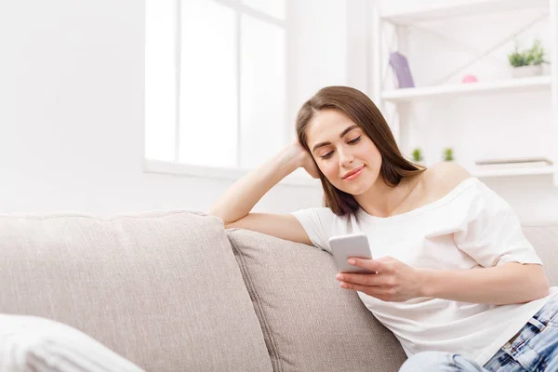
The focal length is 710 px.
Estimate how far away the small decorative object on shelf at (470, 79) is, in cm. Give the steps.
Opposite edges: (461, 80), (477, 79)
Real size ~ 7.9 cm
Size in pixels = sqrt((477 - 461)**2 + (80 - 79)**2) = 16 px
Depth = focal length * real size / size in pixels = 710 * 7.9 / 16 = 350.6 cm
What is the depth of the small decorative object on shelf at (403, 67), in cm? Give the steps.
Opposite edges: (394, 51), (407, 88)
Real size ~ 19.7 cm
Size in pixels = sqrt((407 - 394)**2 + (88 - 51)**2) = 39 px
Depth = focal length * real size / size in pixels = 710 * 19.7 / 39 = 358.6 cm
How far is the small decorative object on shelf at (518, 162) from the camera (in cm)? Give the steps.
Opposite edges: (475, 161), (551, 161)
Real size ~ 35.9 cm
Size in pixels = 551 - 475 = 76 px
Depth = focal length * real size / size in pixels = 710 * 35.9 / 76 = 335.4 cm
